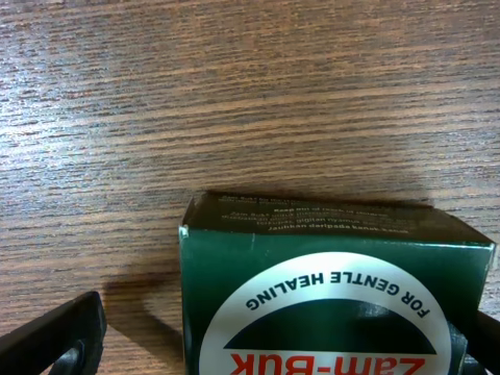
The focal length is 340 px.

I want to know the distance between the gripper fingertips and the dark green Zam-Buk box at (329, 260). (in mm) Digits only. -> 34
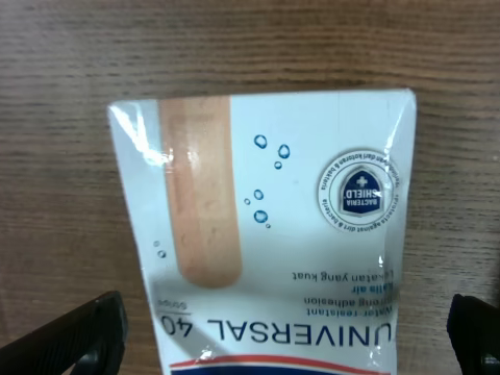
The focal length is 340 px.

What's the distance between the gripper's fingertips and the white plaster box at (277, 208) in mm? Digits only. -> 29
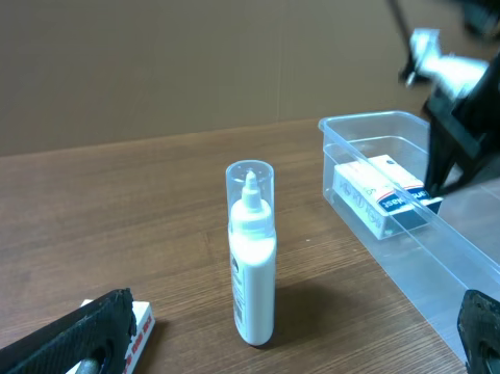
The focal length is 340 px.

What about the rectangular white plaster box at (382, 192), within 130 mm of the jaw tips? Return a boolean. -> false
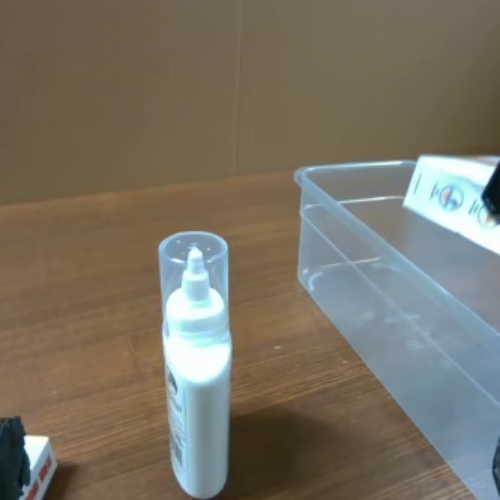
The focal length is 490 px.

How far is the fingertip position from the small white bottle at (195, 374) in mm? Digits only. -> 115
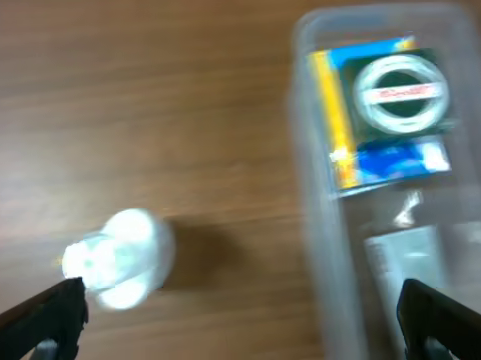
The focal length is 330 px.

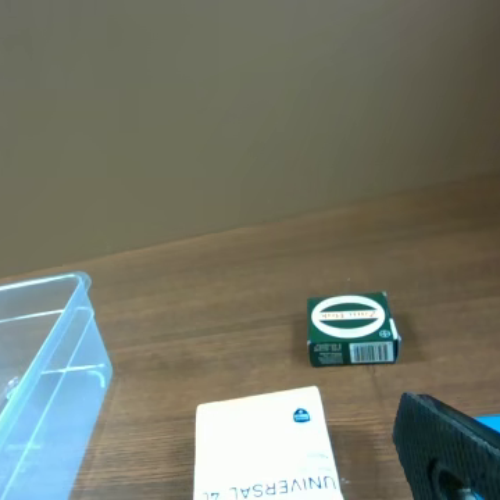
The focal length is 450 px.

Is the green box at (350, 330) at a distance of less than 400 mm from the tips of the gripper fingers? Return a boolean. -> true
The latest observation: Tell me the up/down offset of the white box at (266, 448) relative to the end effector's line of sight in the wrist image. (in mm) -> 138 down
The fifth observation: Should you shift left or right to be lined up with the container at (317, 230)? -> right
